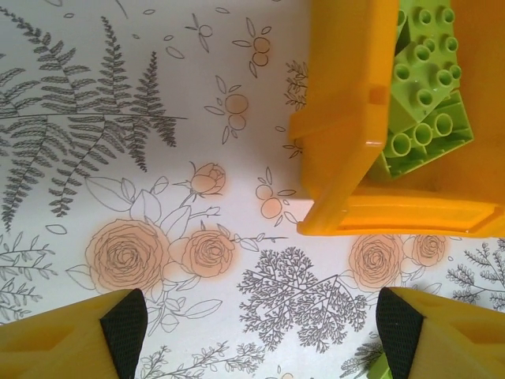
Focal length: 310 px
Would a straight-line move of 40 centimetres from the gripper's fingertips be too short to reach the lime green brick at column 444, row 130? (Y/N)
N
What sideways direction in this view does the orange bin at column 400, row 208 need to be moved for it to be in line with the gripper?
left
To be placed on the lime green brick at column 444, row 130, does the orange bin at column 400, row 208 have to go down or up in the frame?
up
